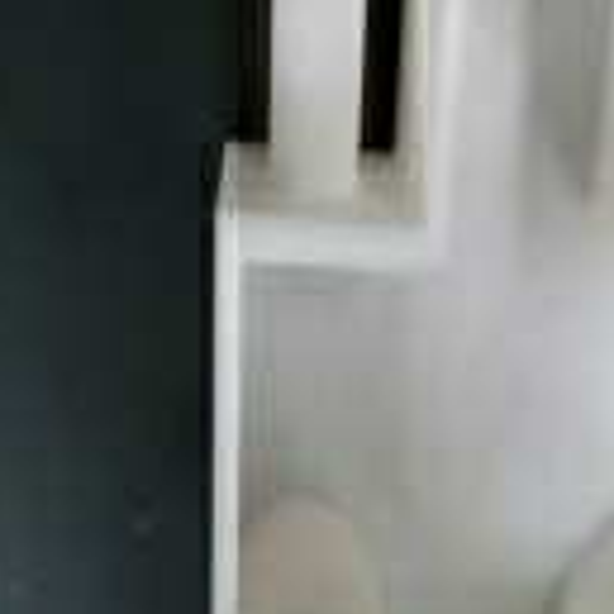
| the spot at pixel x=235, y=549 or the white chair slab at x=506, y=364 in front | the spot at pixel x=235, y=549 |
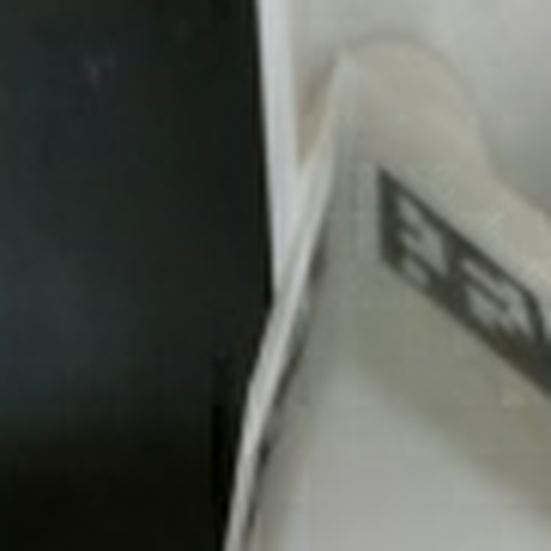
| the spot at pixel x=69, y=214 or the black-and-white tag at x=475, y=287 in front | the black-and-white tag at x=475, y=287 |
